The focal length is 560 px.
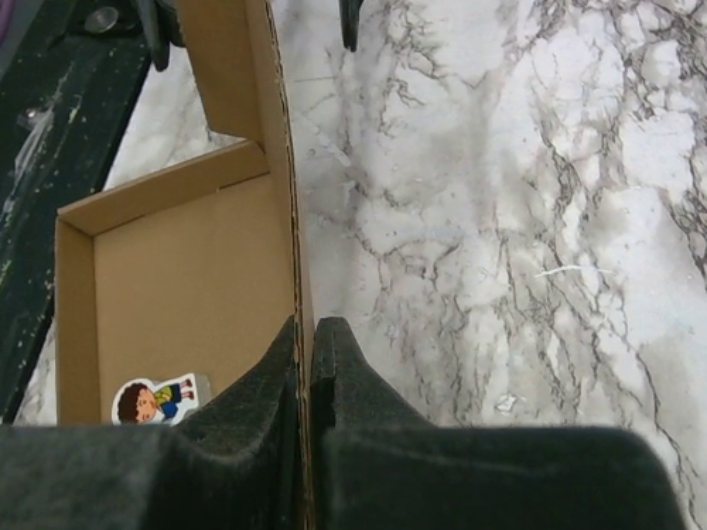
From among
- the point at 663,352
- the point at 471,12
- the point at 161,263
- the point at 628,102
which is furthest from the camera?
the point at 471,12

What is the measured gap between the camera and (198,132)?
0.39 m

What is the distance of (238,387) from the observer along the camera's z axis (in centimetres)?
9.5

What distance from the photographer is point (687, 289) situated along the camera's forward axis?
0.29 m

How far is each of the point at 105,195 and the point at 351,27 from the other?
0.17 m

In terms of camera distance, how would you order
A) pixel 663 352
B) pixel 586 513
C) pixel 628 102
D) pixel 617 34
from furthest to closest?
pixel 617 34 > pixel 628 102 > pixel 663 352 > pixel 586 513

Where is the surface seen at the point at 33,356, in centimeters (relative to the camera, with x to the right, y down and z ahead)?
(-19.8, 5.7, 33.8)

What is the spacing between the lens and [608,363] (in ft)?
0.92

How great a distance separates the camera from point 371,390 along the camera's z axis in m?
0.09

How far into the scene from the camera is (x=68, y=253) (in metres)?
0.32

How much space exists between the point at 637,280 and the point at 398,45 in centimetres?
22.7

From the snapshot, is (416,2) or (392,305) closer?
(392,305)

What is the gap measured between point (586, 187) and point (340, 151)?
6.00 inches

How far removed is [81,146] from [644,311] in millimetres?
389

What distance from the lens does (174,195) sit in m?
0.32

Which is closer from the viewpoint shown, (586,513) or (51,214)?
(586,513)

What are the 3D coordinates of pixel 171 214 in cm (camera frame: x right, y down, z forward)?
(-10.9, -3.1, 33.0)

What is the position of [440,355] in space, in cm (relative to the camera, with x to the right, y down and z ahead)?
(4.6, 4.8, 29.7)

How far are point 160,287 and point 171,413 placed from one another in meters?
0.07

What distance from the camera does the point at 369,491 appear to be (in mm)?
32

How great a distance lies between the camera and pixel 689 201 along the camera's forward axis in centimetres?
31.1

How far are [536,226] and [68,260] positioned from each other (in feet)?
0.88

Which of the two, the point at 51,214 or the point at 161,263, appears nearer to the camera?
the point at 161,263
